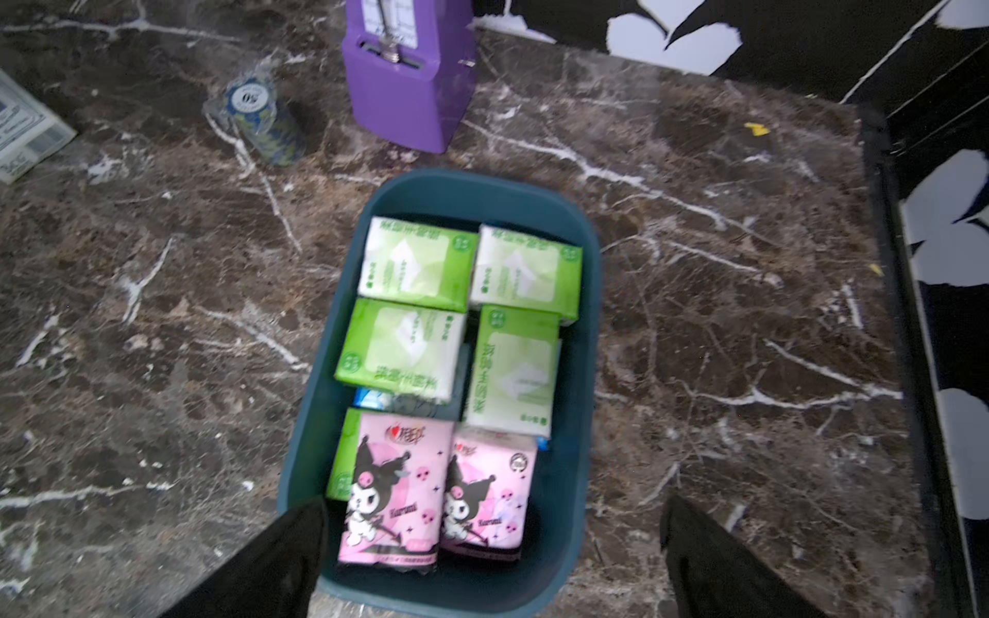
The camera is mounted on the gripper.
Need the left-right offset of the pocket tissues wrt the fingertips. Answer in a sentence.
My estimate is 4.9 centimetres left.
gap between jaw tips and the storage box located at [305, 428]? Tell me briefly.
Roughly 14.6 centimetres.
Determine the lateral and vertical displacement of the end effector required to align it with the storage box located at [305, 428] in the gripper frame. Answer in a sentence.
Shift 10.5 centimetres left and 5.2 centimetres down.
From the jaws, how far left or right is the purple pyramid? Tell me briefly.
Looks like 6.9 centimetres left.
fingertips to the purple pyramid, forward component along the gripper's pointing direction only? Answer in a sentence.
That'd be 26.1 centimetres.
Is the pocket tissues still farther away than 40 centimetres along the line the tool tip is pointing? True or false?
false
